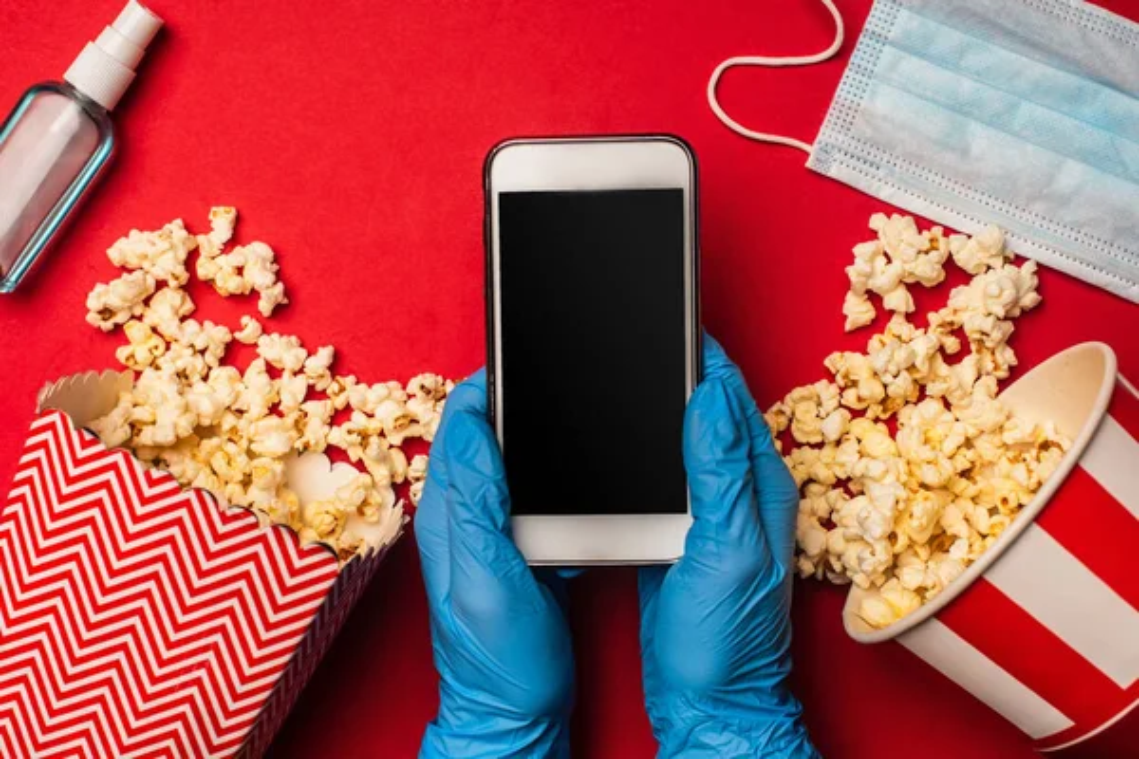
Estimate how far from the lens the white phone frame is. Give it in m. Leave out the unit. 0.549
Estimate how far from the lens the smartphone is. Give it in m. Leave out the unit. 0.561
Estimate how far from the lens the bucket rim is. Give it in m. Leave out the unit. 0.521
Set the gripper width for the white phone frame: how wide is it (m)? Leave out the unit. 0.069
